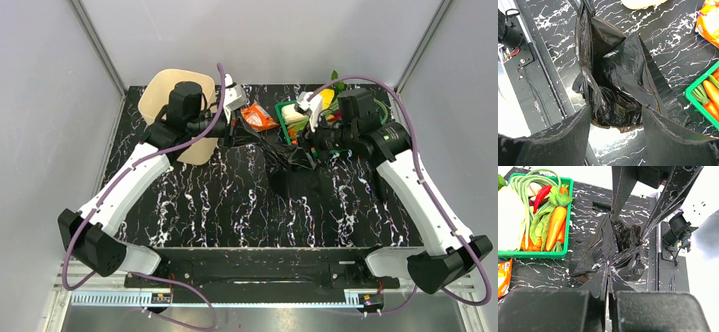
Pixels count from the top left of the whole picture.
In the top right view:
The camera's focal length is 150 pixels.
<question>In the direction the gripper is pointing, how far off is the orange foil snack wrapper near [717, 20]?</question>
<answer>approx. 31 cm</answer>
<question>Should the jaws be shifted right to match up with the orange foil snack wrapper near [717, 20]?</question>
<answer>yes</answer>
